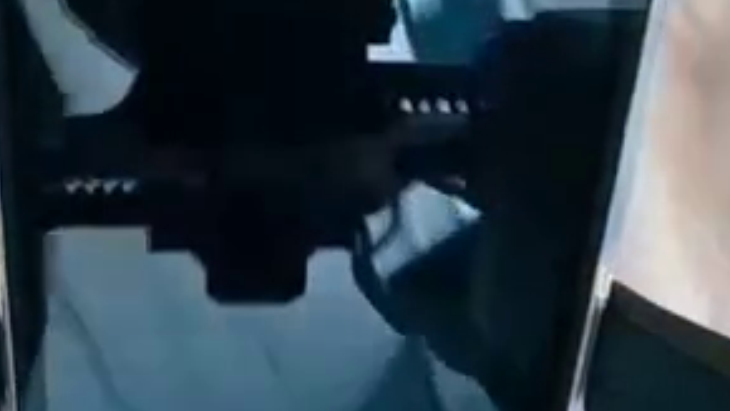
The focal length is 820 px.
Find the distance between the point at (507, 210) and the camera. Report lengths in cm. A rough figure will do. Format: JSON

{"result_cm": 9}

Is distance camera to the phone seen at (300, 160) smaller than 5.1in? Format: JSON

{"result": true}

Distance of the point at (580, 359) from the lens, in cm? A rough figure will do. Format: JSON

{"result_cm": 10}

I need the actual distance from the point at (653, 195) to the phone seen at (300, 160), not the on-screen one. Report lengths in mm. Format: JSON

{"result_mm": 112}

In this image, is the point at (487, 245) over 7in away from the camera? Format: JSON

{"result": false}

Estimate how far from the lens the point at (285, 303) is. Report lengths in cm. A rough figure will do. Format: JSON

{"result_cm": 9}

